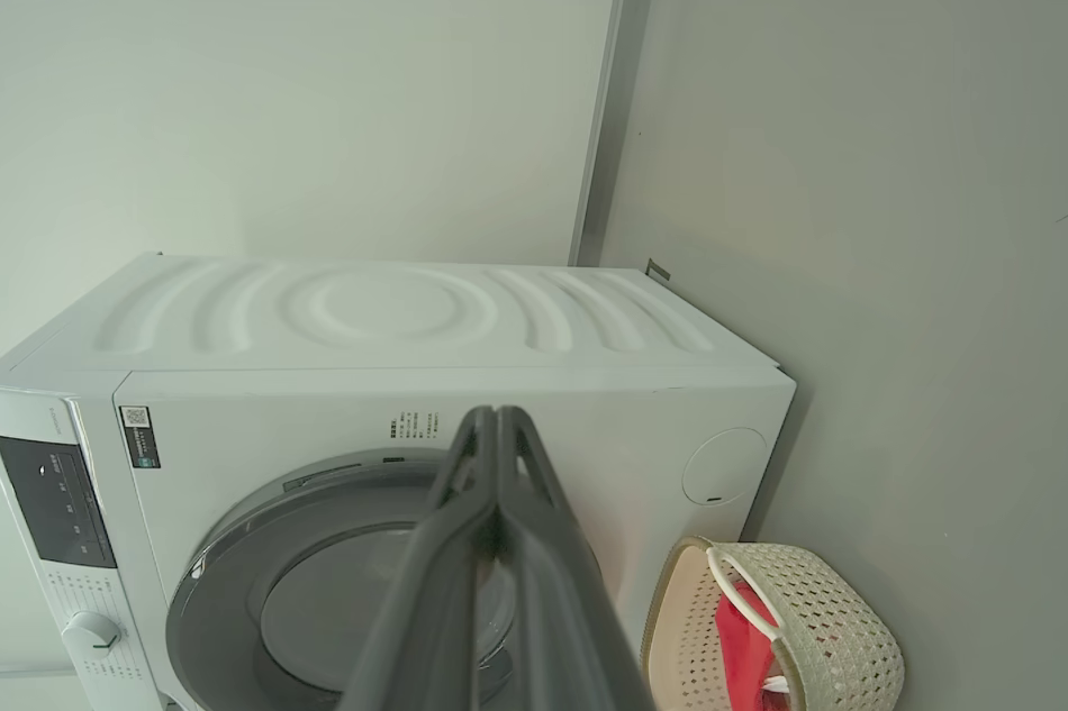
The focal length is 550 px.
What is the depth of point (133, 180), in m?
0.836
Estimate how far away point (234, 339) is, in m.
0.481
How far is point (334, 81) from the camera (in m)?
0.834
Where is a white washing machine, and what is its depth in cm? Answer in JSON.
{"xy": [134, 403], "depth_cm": 40.4}
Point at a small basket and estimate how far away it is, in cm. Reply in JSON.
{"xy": [833, 645], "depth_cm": 42.3}
